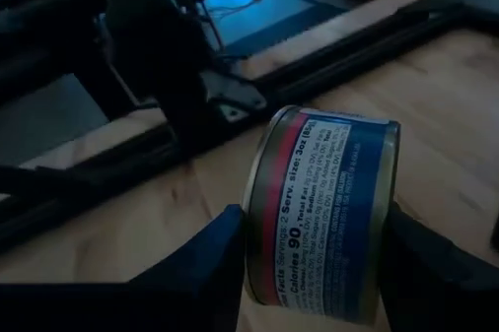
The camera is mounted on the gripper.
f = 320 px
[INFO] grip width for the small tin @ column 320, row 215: 0.042 meters.
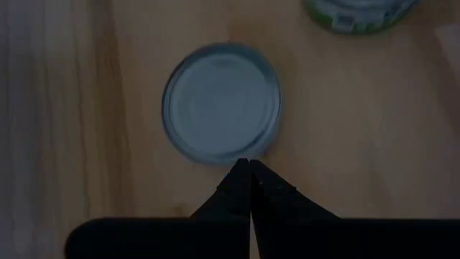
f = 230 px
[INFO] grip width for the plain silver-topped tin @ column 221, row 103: 0.083 meters.
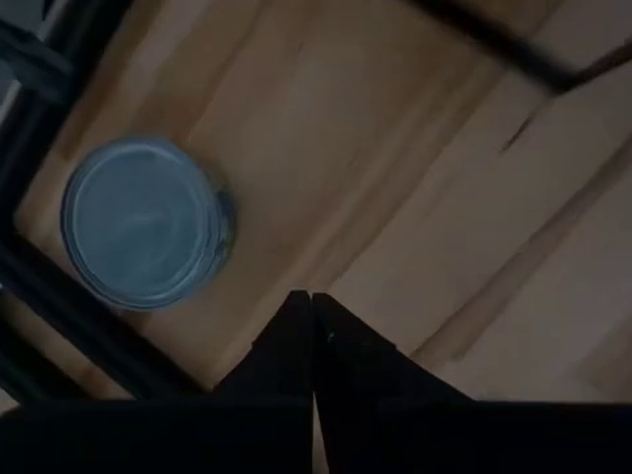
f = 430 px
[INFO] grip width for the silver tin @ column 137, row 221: 0.086 meters.
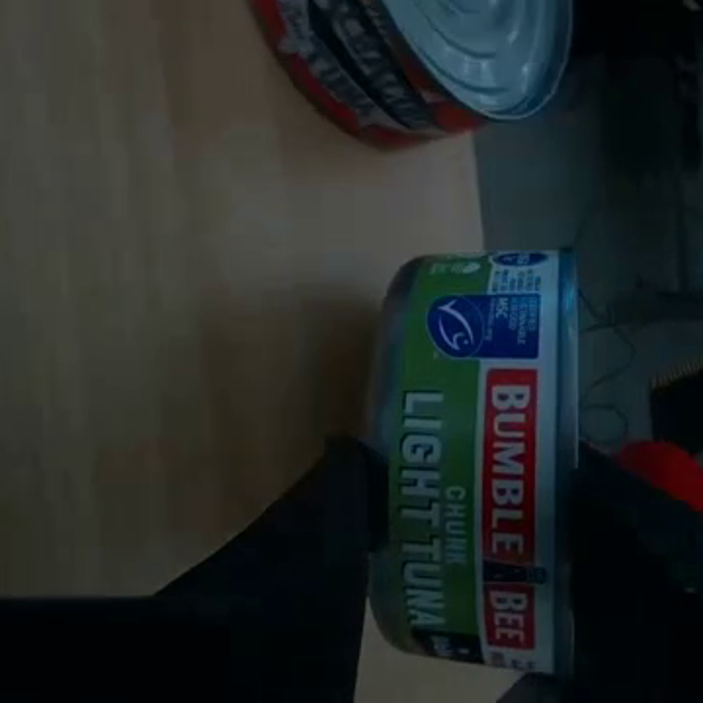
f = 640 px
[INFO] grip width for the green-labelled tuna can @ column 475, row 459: 0.027 meters.
